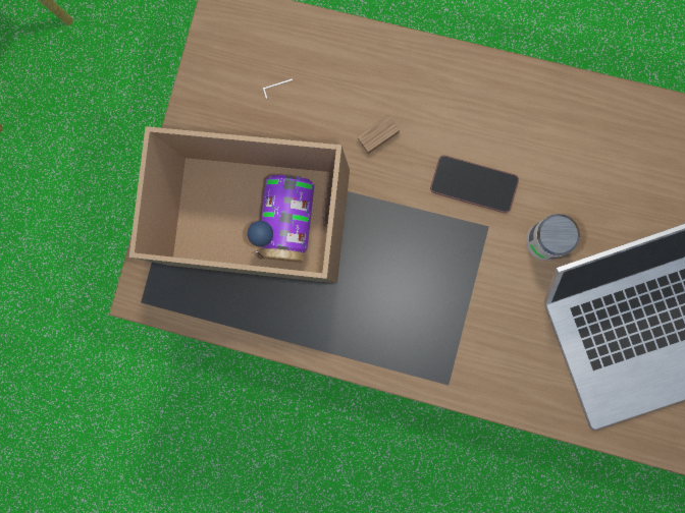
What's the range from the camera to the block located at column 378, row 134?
approx. 144 cm
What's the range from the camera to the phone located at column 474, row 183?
approx. 143 cm
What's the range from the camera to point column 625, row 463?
approx. 228 cm
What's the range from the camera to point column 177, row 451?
approx. 236 cm
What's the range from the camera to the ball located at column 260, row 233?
approx. 134 cm
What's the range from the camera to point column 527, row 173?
approx. 144 cm
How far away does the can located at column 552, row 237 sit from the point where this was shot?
approx. 131 cm
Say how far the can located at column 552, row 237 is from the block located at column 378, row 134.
approx. 35 cm
